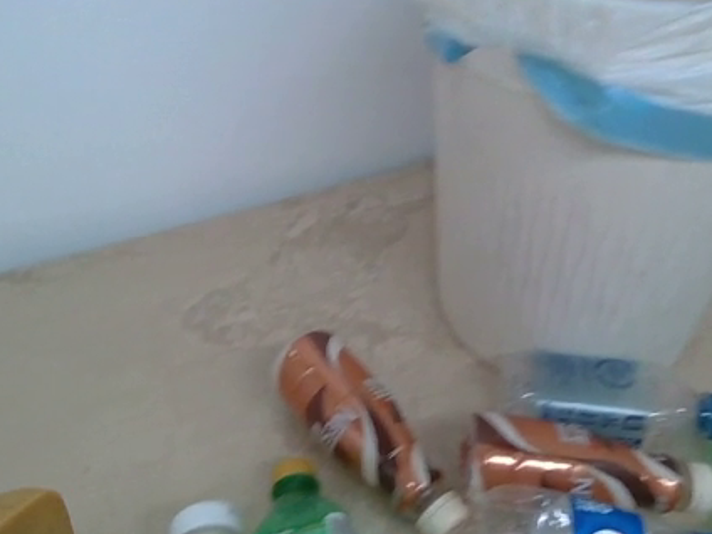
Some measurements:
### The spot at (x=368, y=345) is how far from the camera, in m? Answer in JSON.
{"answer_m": 0.549}

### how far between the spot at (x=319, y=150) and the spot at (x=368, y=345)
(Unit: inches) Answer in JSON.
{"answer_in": 10.5}

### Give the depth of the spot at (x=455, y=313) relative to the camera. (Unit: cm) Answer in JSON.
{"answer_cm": 53.8}

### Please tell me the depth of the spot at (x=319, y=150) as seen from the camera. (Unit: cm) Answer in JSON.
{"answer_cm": 72.4}

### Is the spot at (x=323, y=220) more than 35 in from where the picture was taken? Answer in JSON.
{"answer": false}

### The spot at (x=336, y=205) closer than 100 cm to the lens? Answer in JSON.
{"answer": true}

